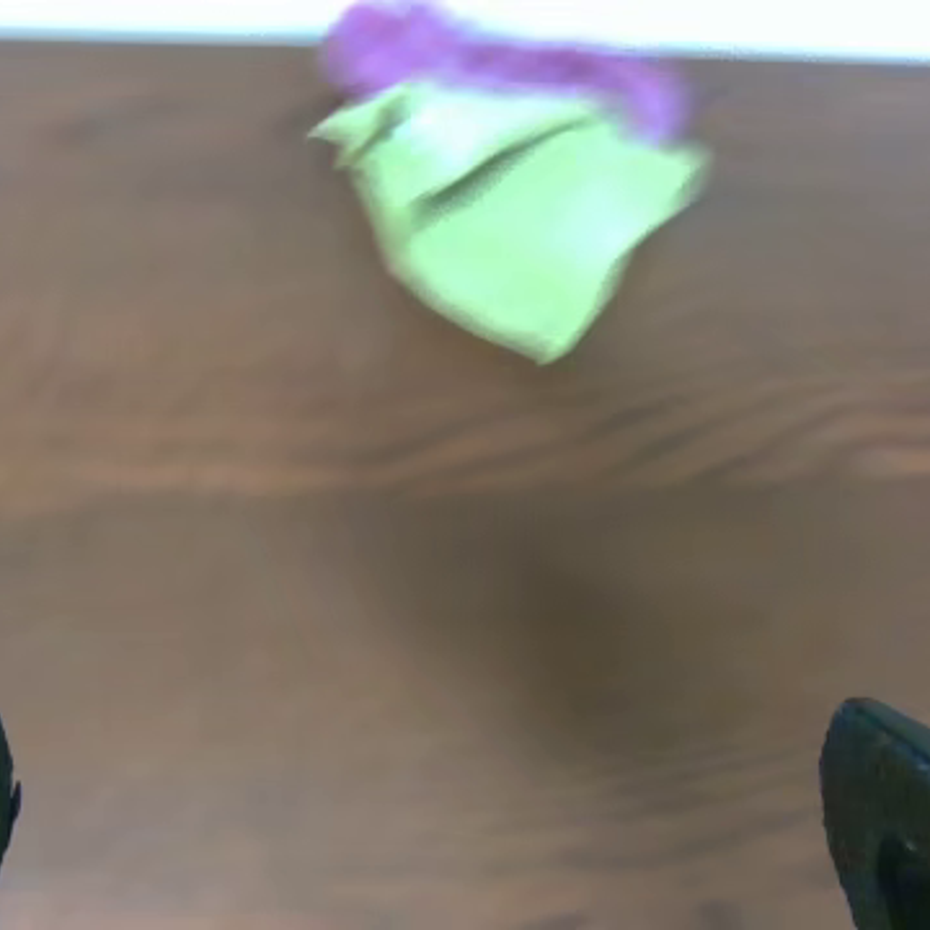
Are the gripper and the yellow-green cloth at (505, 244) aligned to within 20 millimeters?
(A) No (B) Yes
(A)
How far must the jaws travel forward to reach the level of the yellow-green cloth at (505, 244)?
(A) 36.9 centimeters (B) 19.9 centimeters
(A)
